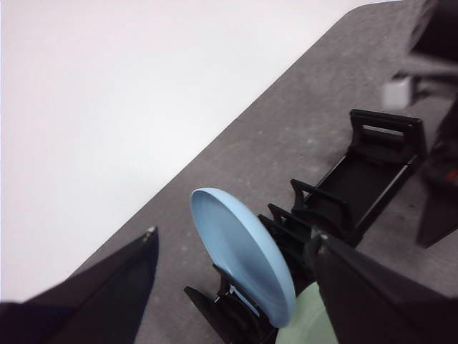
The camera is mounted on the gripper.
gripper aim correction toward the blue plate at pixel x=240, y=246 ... 9 mm to the right and 186 mm down.
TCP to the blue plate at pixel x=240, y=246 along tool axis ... 276 mm.
